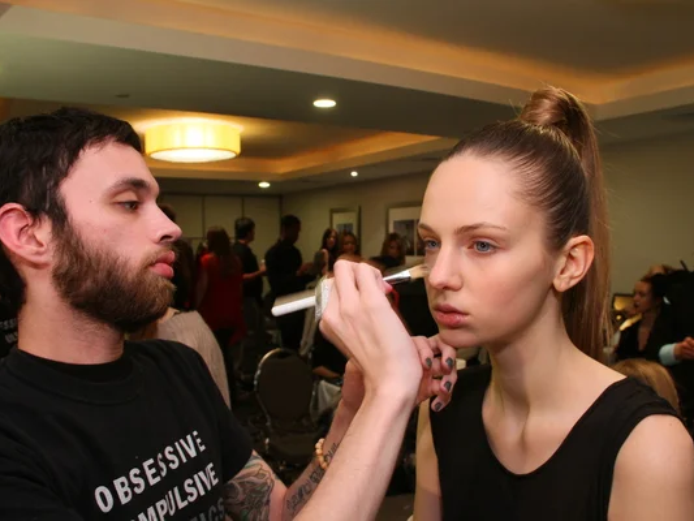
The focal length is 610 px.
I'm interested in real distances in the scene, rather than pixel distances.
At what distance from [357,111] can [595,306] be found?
329 centimetres

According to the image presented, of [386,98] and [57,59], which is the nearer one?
[57,59]

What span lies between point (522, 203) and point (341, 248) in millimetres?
5124

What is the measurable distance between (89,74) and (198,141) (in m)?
2.52

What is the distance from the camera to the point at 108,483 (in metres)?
0.82

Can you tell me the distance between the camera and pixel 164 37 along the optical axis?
265 cm

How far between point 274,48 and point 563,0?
1.33 meters

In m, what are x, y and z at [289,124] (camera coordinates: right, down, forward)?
(-0.53, -1.26, 5.69)

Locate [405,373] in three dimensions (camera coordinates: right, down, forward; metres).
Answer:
(0.07, 0.13, 0.71)

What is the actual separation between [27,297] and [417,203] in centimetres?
624

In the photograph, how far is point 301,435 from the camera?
3.01 metres

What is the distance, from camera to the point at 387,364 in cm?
71

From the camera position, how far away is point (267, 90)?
340 cm

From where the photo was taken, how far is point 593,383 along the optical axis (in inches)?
33.2

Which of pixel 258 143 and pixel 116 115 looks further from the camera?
pixel 258 143

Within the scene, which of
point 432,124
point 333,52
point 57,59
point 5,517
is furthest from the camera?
point 432,124

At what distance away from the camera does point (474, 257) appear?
31.8 inches

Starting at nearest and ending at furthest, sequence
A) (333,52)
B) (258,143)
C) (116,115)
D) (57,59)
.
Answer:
(57,59), (333,52), (116,115), (258,143)

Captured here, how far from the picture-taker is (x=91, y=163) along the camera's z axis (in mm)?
896

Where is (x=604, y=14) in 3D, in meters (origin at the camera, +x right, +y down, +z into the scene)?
(1.22, -1.16, 2.89)

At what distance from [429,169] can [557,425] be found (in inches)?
237

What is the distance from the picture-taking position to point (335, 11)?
290cm
